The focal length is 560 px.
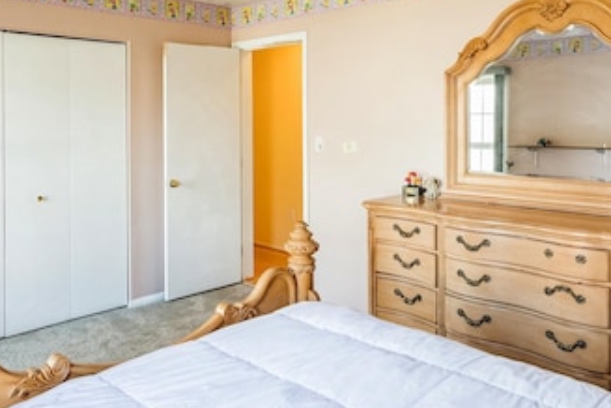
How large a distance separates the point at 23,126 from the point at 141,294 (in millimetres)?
1546

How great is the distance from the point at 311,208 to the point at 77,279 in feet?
5.72

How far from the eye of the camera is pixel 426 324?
123 inches

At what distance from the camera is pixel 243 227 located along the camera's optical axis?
4.79 meters

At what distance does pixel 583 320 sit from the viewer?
2.61 meters

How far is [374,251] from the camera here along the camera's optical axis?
3.29 meters

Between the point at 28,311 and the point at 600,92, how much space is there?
360 centimetres

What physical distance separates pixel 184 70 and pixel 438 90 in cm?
191

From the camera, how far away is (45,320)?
3690 mm

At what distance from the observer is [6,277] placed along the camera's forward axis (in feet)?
11.3

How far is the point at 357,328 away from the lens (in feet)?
6.23

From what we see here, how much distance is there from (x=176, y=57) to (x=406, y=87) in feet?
5.69

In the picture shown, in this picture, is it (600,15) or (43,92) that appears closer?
(600,15)

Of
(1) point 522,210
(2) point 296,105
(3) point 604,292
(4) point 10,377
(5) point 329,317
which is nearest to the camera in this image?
(4) point 10,377

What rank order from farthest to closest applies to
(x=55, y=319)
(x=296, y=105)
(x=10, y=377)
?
(x=296, y=105) > (x=55, y=319) > (x=10, y=377)

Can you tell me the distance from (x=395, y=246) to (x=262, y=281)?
47.1 inches

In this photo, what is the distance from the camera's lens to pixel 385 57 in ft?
11.9

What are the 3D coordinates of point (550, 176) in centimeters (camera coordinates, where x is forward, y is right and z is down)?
(310, 128, -16)

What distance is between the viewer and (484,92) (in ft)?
10.6

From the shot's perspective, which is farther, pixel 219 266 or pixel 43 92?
pixel 219 266

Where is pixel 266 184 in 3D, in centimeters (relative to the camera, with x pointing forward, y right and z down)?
(600, -44, -23)

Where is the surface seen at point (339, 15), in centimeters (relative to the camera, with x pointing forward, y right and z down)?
(383, 23, -132)

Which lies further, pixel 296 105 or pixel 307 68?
pixel 296 105
